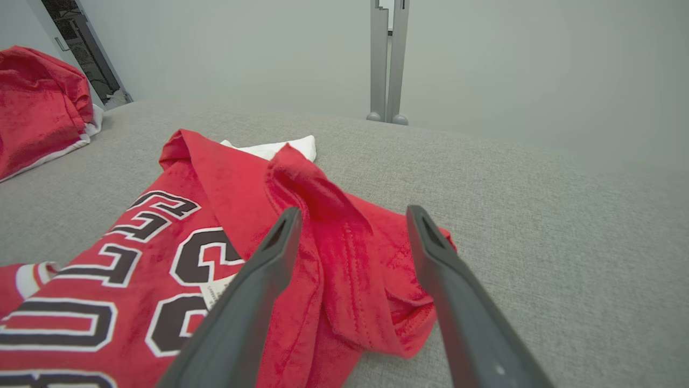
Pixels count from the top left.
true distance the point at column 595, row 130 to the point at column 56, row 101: 0.92 m
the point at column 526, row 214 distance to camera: 0.22 m
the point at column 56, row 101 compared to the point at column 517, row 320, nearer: the point at column 517, row 320
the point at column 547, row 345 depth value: 0.15 m
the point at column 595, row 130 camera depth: 0.52 m
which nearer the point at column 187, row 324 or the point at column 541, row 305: the point at column 187, row 324
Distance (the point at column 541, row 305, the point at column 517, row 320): 0.02 m
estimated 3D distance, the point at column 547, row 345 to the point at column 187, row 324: 0.20 m
